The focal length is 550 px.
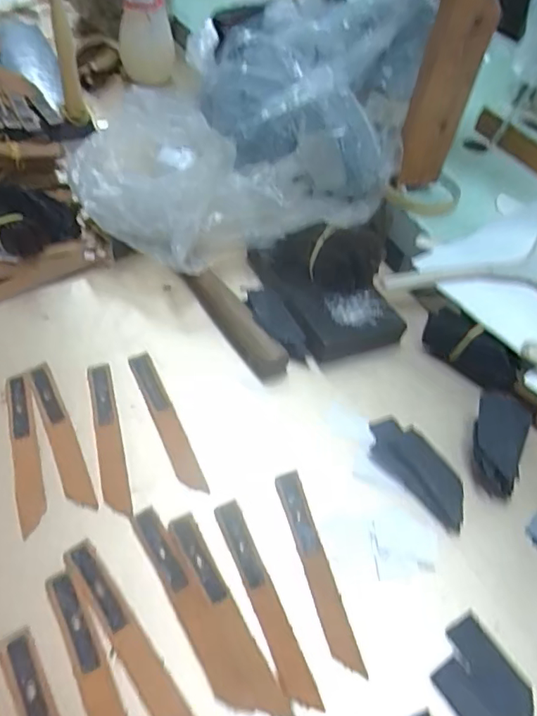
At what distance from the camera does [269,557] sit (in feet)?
1.07

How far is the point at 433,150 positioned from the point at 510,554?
36.1 centimetres

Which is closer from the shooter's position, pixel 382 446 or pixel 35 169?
pixel 382 446

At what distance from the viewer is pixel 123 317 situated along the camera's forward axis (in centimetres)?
45.4

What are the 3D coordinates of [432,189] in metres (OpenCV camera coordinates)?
(0.162, -0.167, 0.549)

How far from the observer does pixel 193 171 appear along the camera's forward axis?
44.6 cm

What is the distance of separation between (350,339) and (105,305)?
8.14 inches

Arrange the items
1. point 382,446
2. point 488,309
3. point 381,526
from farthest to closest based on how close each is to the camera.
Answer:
point 488,309
point 382,446
point 381,526

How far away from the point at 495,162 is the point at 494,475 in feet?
1.29

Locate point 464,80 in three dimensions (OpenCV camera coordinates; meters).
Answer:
(0.169, -0.239, 0.481)

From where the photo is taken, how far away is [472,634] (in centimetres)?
31.1

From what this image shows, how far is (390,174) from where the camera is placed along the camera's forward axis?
1.753ft

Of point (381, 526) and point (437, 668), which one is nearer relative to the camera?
point (437, 668)

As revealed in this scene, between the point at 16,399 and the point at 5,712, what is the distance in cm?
19.9

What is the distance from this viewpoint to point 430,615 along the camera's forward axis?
31.5 cm

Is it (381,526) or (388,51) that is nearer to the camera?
(381,526)

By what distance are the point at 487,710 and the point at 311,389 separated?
8.94 inches

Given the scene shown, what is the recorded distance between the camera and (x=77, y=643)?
28.8 cm

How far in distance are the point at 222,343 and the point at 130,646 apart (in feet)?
0.74

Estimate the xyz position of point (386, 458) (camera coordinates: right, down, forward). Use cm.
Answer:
(8.2, 7.0, 38.0)

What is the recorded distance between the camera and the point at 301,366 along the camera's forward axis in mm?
434

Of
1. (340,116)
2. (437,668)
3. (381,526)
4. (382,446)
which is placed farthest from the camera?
(340,116)

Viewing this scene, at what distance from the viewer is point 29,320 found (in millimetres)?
444
